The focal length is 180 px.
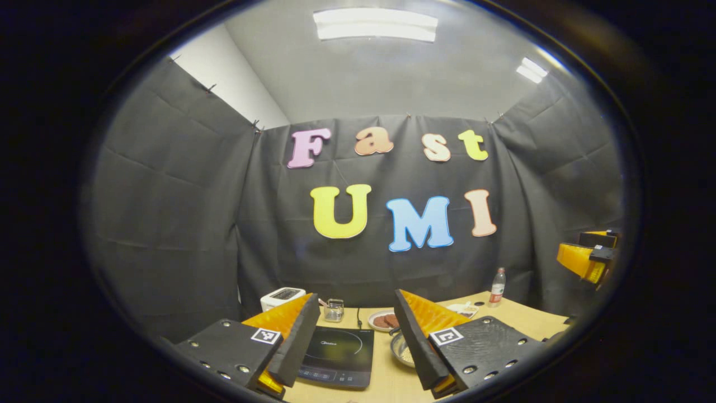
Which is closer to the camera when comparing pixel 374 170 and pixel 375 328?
pixel 375 328

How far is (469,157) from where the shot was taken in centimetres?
105.7

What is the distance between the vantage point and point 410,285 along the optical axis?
0.877 m

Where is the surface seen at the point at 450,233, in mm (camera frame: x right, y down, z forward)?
(544, 186, 929)

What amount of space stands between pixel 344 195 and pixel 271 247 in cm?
58.3

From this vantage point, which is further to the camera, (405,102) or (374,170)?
(405,102)

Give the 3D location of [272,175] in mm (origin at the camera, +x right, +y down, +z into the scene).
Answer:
(-595, -240, 1145)

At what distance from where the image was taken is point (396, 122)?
1230mm

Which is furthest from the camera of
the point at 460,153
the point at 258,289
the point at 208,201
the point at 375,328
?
the point at 460,153

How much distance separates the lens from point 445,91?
192.4cm

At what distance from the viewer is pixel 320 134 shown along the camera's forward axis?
4.093 feet

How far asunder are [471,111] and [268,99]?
10.697 feet

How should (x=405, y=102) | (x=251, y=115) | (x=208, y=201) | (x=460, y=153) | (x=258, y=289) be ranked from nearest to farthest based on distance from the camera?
(x=208, y=201)
(x=258, y=289)
(x=460, y=153)
(x=251, y=115)
(x=405, y=102)

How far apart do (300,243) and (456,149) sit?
1.270 m

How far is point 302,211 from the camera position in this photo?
103.7 centimetres

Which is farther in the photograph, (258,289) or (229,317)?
(258,289)

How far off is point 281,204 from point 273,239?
0.257 m

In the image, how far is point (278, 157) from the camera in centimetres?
120.3

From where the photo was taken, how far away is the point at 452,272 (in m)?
0.864

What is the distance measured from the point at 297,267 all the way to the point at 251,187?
70.4 cm

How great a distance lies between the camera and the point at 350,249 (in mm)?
957

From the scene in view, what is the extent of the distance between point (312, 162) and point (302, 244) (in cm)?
62.1

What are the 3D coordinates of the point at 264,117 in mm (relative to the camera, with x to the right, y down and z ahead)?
(-1266, -1358, 1927)
